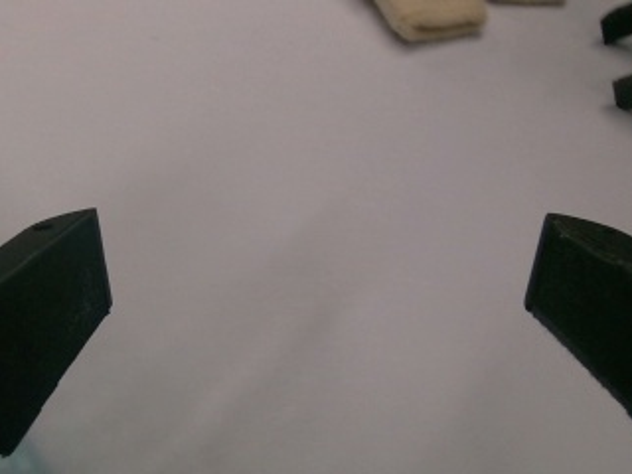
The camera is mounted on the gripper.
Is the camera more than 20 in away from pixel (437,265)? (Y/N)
N
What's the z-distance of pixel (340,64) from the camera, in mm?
292 mm
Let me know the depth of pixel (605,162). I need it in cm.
27.3 cm
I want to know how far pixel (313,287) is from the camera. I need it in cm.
21.0 cm
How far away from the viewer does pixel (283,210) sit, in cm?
23.0 cm
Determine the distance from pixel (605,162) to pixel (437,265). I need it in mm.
139 mm
